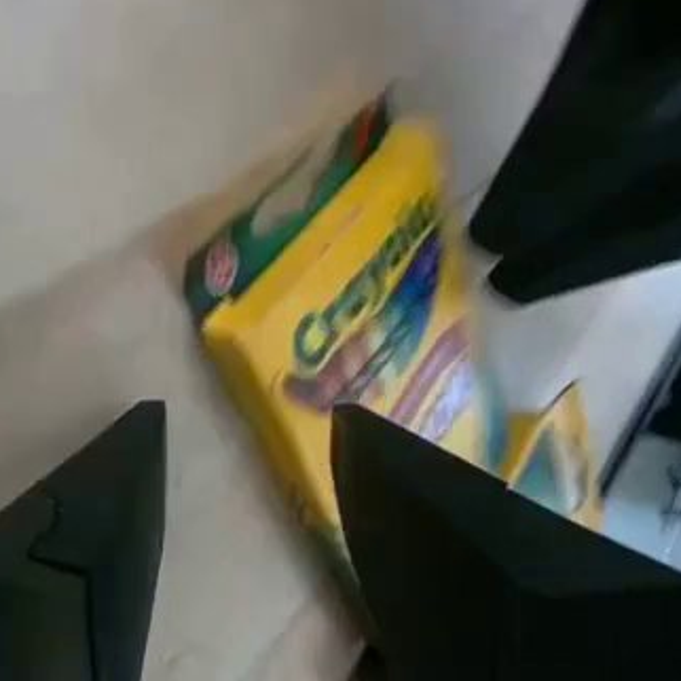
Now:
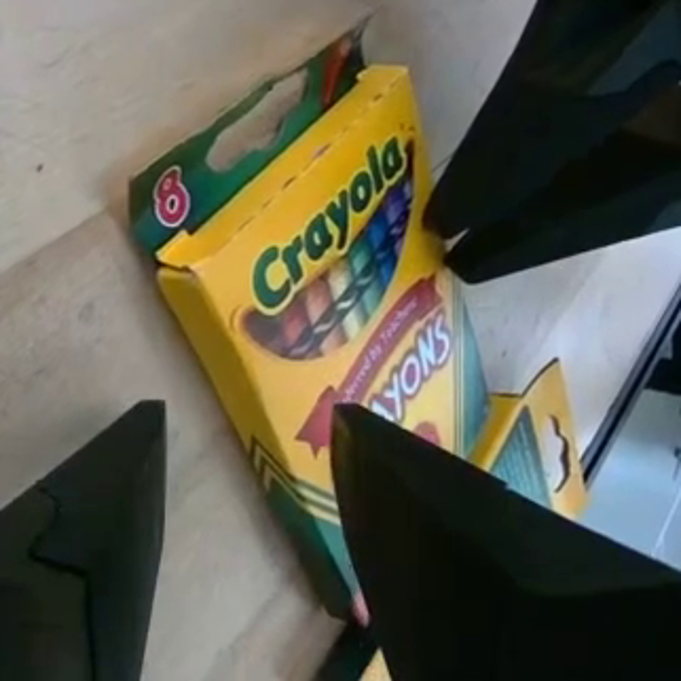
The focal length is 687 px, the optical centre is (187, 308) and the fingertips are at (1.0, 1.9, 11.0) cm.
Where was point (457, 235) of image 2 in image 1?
[495, 260]
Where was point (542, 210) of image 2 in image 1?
[585, 235]
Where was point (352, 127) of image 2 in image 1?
[382, 187]
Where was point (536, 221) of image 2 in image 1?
[579, 245]
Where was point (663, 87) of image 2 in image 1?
out of view
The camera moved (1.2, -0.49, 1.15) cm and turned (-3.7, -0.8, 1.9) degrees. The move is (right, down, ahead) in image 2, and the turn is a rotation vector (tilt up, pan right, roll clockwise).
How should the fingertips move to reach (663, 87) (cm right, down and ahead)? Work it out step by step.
Same point in image 1: out of view, so can't triangulate
Depth by eye: about 12.6 cm
Right of the camera = (x - centre x) * depth / focal length = (663 - 187) * 12.6 / 687 = 8.7 cm
Down from the camera = (y - centre y) * depth / focal length = (87 - 308) * 12.6 / 687 = -4.1 cm
From the fingertips = (right, down, depth) - fingertips = (8.7, -4.1, 12.6) - (1.0, 1.9, 11.0) = (7.7, -6.0, 1.6) cm
Is that point where the fingertips would close? no
